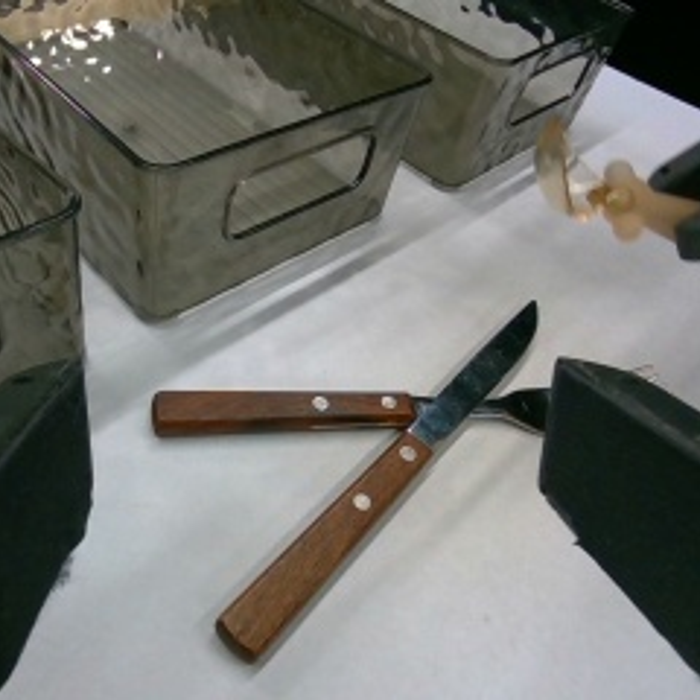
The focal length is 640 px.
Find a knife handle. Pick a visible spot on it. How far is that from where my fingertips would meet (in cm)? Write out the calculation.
Where the fingertips would meet: at (321, 392), depth ≈ 11.4 cm
Knife handle: at (278, 593), depth ≈ 19.0 cm
Ahead = object depth − fingertip depth = 19.0 − 11.4 = 7.6 cm
Right of the fingertips ≈ -0.6 cm
Down from the fingertips ≈ 6.6 cm
Distance = √(ahead² + right² + down²) = √(7.6² + (-0.6)² + 6.6²) = 10.1 cm
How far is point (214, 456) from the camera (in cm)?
22.7
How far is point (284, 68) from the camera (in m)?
0.345
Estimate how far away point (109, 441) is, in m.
0.225
